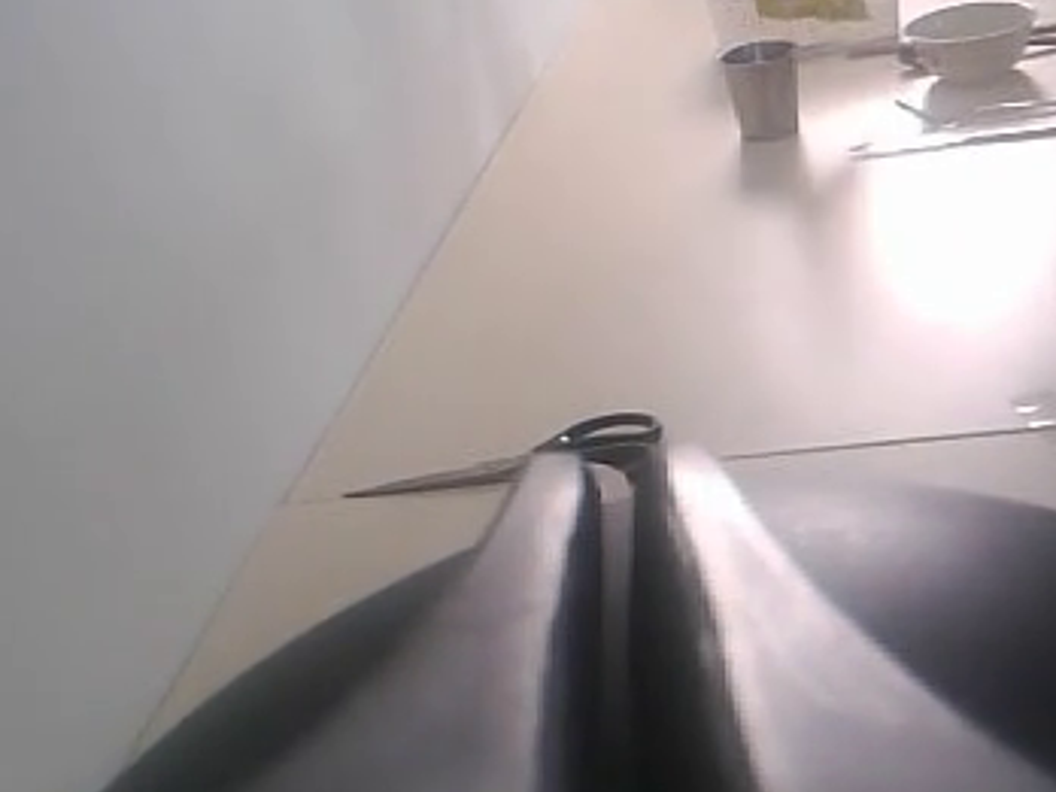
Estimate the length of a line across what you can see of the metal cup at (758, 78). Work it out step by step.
Physical span: about 8.7 cm
Opposite edges: (758, 40), (758, 141)
Span in the image = 141 - 40 = 101 px
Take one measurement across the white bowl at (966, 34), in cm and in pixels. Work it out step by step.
Physical span: about 10.1 cm
Opposite edges: (908, 45), (1027, 45)
Span in the image = 1027 - 908 = 119 px
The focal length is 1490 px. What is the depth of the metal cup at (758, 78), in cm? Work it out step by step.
Distance from the camera = focal length * physical span / span in the image = 1490 * 8.7 / 101 = 128.3 cm
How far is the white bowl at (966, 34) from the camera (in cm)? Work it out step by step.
Distance from the camera = focal length * physical span / span in the image = 1490 * 10.1 / 119 = 126.5 cm
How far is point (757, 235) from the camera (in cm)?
109.4
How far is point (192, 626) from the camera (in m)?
0.749
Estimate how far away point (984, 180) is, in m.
1.100
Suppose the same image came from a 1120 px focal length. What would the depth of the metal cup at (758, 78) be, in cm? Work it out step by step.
Distance from the camera = focal length * physical span / span in the image = 1120 * 8.7 / 101 = 96.5 cm
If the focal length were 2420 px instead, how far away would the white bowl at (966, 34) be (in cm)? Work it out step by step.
Distance from the camera = focal length * physical span / span in the image = 2420 * 10.1 / 119 = 205.4 cm
